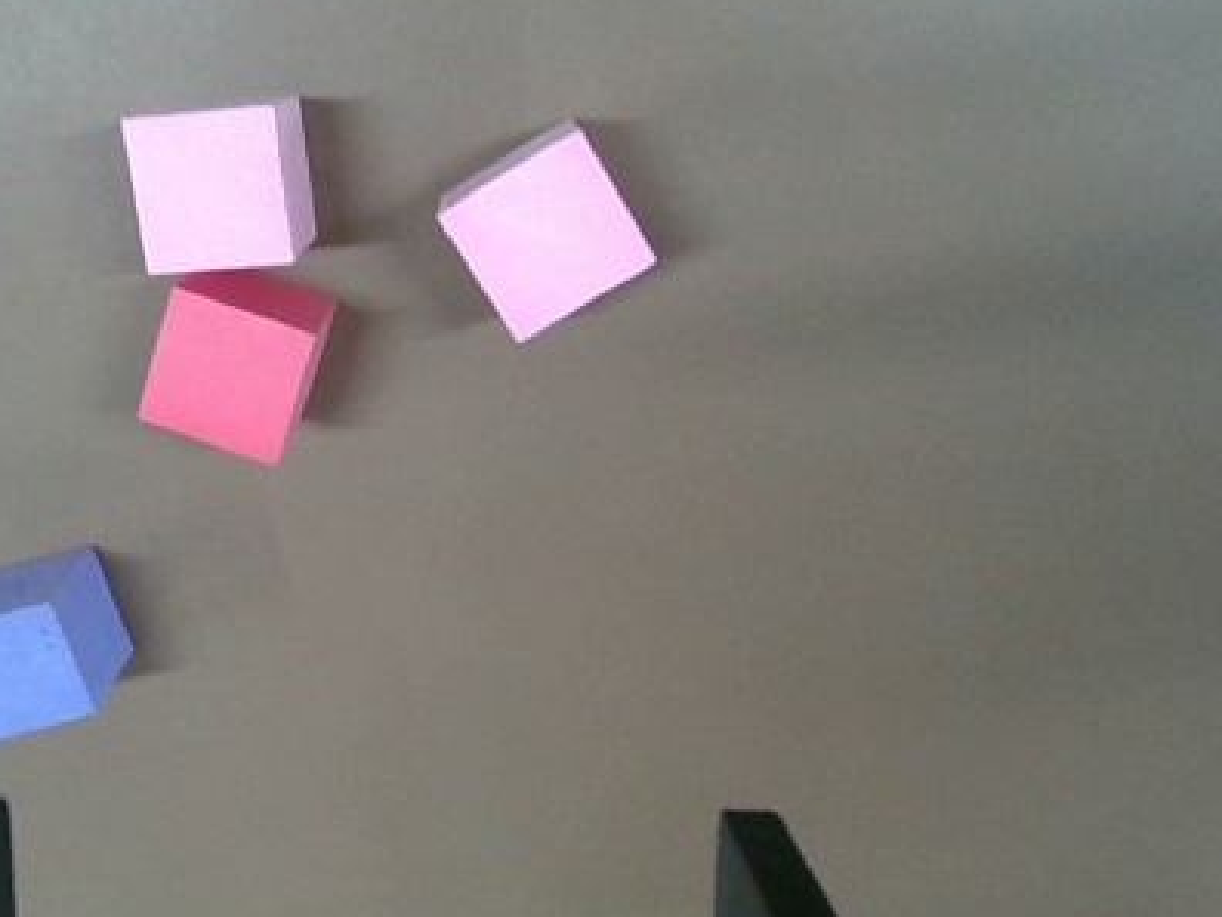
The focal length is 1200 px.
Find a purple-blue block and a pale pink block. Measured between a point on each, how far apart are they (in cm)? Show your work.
Purple-blue block: at (32, 649), depth ~ 52.7 cm
Pale pink block: at (223, 196), depth ~ 45.7 cm
Gap in the image plane ~ 21.1 cm
Depth gap = 52.7 - 45.7 = 7.0 cm
Straight-line distance = sqrt(gap in the image plane**2 + depth gap**2) = sqrt(21.1**2 + 7.0**2) = 22.2 cm
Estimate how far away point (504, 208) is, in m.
0.46
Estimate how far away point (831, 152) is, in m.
0.50
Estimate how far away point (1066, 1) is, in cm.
47.7
